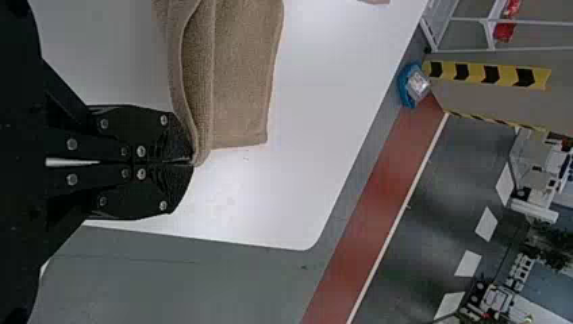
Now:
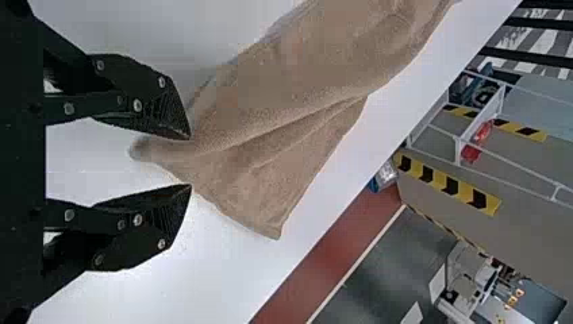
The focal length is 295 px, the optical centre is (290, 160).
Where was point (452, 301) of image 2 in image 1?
[525, 198]
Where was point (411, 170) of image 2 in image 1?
[444, 73]
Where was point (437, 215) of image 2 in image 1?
[483, 111]
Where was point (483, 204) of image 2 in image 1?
[530, 80]
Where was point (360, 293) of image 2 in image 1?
[425, 212]
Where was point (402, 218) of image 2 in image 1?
[448, 127]
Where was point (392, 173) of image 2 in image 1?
[425, 83]
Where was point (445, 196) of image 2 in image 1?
[486, 87]
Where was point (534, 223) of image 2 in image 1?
out of view
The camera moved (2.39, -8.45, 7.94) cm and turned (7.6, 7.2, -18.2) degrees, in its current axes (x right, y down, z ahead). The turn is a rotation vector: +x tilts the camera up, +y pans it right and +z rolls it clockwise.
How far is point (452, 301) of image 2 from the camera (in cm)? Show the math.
Match in image 1: (525, 198)
Lens distortion: small
Corrected for the turn = (525, 198) rotated by (-7.6, -7.2, 18.2) degrees = (450, 297)
Parallax in y = 297 - 301 = -4 px, too small to triangulate
Depth by eye ≈ 763.8 cm
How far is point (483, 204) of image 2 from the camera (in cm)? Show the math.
Match in image 1: (530, 80)
Lens distortion: small
Corrected for the turn = (530, 80) rotated by (-7.6, -7.2, 18.2) degrees = (478, 190)
Parallax in y = 190 - 204 = -14 px
Pixels from centre = 190 - 160 = 30 px
Depth = (focal length * move down - pixels from centre * move ahead) / parallax = (295 * (-8.45) - 30 * 7.94) / (-14) = (-2492.75 - 238.2) / (-14) = -2730.95 / (-14) = 195.1 cm
